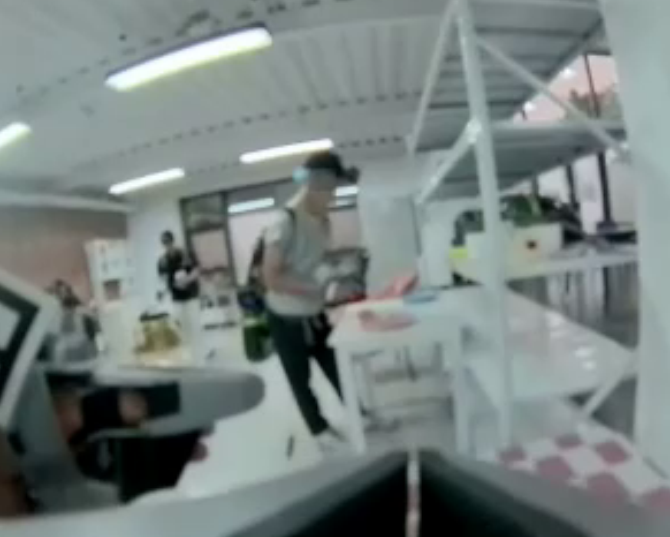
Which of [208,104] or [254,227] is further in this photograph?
[254,227]

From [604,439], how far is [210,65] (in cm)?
364.7

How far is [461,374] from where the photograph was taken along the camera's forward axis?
1.416 meters

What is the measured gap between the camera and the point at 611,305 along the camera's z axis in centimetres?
282.4

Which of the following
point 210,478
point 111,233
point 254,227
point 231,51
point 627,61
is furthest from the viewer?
point 111,233

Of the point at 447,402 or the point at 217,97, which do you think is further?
the point at 217,97

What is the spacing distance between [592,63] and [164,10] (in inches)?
219.65

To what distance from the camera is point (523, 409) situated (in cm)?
156.0

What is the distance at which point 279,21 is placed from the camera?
7.270 feet

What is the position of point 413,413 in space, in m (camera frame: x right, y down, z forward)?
(0.491, 0.962, 2.112)

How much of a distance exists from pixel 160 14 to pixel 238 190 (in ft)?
8.820

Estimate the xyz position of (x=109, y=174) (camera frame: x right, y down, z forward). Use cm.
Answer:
(-318.1, -130.4, 454.6)

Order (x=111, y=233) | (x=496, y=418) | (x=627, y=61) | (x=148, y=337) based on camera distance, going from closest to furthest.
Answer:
(x=627, y=61), (x=496, y=418), (x=148, y=337), (x=111, y=233)

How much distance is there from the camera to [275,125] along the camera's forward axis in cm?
422.3

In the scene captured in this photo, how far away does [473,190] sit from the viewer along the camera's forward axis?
6.745ft

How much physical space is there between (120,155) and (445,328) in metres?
5.012

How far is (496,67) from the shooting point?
1.275m

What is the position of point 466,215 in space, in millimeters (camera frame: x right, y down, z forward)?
(810, -341, 2031)

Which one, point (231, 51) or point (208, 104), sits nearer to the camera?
point (231, 51)

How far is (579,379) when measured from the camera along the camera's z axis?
2.998 feet

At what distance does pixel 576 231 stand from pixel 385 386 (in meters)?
1.938

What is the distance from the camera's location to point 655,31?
1.759 feet

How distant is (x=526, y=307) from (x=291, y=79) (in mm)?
3097
